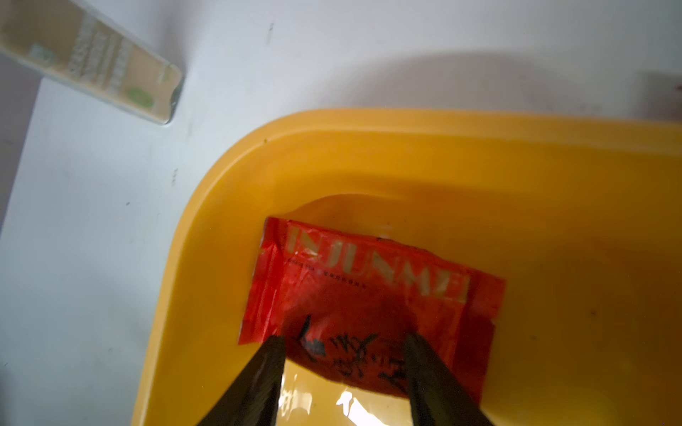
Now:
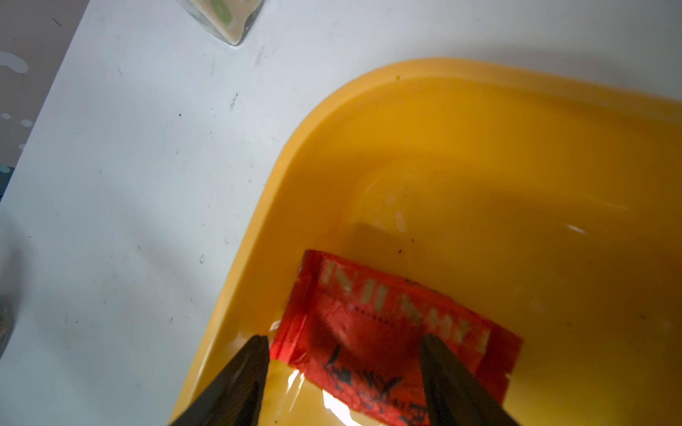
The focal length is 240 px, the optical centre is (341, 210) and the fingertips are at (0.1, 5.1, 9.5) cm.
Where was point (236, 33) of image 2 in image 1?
[162, 112]
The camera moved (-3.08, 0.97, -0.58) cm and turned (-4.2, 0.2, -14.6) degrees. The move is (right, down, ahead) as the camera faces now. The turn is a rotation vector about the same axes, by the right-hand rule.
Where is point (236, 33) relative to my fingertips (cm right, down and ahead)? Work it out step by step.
Match in image 1: (162, 112)
Lens distortion: small
Corrected for the turn = (162, 112) rotated by (4.2, -0.2, 14.6) degrees = (187, 46)
Disparity in x = 187 - 236 = -49 px
Pixels from centre = 187 - 341 = -154 px
Depth = (focal length * move right - pixels from centre * move ahead) / disparity = (240 * (-3.08) - (-154) * (-0.58)) / (-49) = (-739.2 - 89.32) / (-49) = -828.52 / (-49) = 16.9 cm
Right of the camera ~ -7.5 cm
Down from the camera ~ -11.7 cm
Offset = (right, down, depth) - fingertips = (-7.5, -11.7, 16.9) - (0.1, 5.1, 9.5) = (-7.6, -16.8, 7.4) cm
Between the fingers? no
